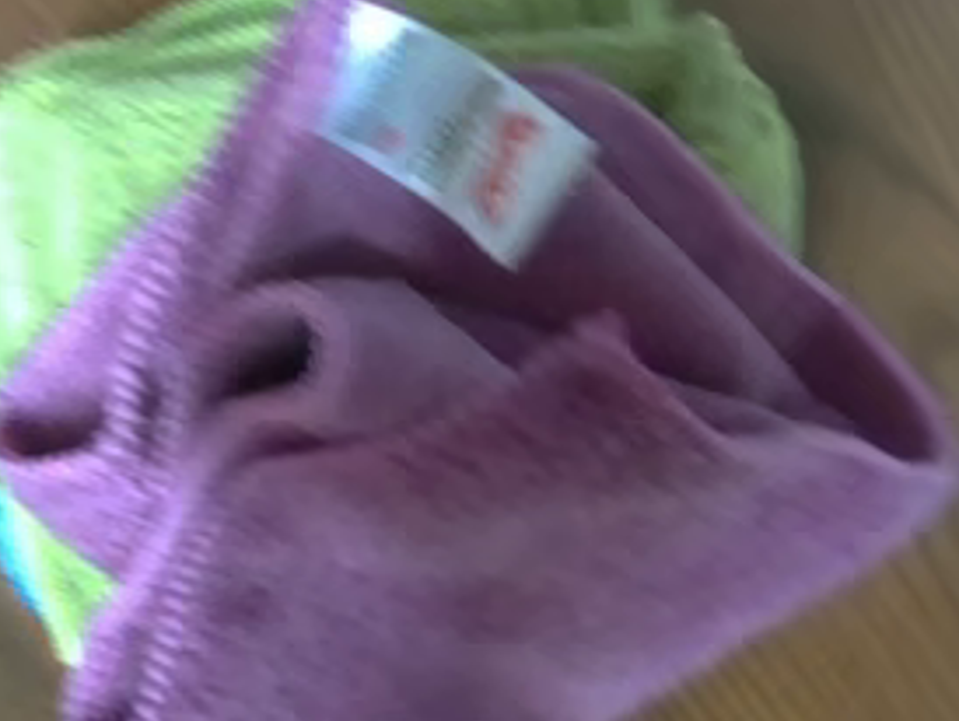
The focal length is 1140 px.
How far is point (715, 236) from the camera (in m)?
0.198
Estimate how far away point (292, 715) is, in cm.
18.7
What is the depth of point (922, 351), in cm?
35.6
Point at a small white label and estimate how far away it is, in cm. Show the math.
Pixel: (432, 117)
Edge pixels: (404, 180), (487, 63)
Apparent size = sqrt((487 - 404)^2 + (180 - 63)^2) = 143 px
Physical size: about 2.0 cm
Distance = focal length * physical size / apparent size = 1140 * 2.0 / 143 = 15.9 cm
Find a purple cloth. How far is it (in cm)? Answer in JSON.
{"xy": [456, 488], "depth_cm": 16.0}
